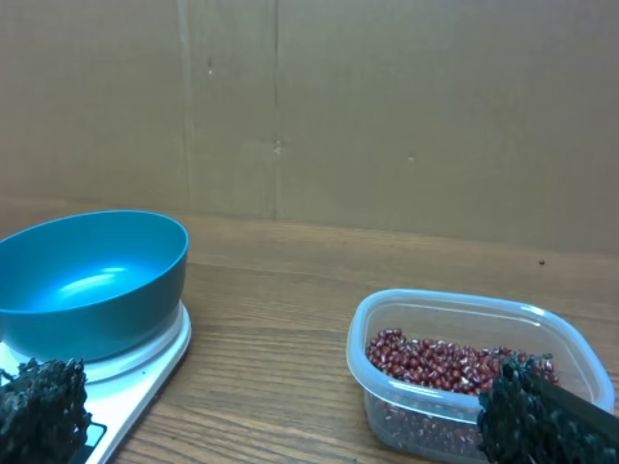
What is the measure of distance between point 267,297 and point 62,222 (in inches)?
8.62

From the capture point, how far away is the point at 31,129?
2.247ft

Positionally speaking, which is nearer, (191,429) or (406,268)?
(191,429)

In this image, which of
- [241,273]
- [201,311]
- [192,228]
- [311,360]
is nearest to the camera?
[311,360]

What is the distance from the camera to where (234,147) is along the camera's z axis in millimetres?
626

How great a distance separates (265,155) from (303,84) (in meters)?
0.116

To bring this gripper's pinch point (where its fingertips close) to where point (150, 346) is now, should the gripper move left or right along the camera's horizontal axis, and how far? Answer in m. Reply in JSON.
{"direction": "left", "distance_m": 0.122}

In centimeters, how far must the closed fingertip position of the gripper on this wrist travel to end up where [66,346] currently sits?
25.0

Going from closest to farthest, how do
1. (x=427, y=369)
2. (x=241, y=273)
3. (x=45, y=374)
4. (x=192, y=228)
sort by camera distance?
(x=45, y=374), (x=427, y=369), (x=241, y=273), (x=192, y=228)

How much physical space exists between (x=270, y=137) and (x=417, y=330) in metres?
0.373

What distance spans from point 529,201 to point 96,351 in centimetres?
54.2

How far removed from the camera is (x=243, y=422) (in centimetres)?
31.1

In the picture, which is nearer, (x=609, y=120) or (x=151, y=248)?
(x=151, y=248)

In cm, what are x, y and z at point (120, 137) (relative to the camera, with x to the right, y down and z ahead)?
(-30.4, -15.2, 65.6)

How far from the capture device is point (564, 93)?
51.7 centimetres

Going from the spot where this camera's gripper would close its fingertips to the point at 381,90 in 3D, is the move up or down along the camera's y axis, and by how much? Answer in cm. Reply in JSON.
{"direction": "up", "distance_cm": 22.1}

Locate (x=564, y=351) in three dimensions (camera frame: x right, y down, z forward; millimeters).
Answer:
(179, 84, 301)

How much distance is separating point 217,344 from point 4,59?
61.4 centimetres

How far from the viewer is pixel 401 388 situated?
250 millimetres

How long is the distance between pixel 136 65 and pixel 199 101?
11.0cm

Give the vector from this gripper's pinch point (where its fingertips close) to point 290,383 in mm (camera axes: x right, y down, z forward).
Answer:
(-11, 91, 253)

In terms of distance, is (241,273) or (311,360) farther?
(241,273)

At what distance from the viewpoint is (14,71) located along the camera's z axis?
650 millimetres

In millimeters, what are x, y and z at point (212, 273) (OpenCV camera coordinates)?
(-119, 51, 507)

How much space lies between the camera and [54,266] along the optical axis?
0.379m

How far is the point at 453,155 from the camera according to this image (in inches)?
22.42

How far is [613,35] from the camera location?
0.486m
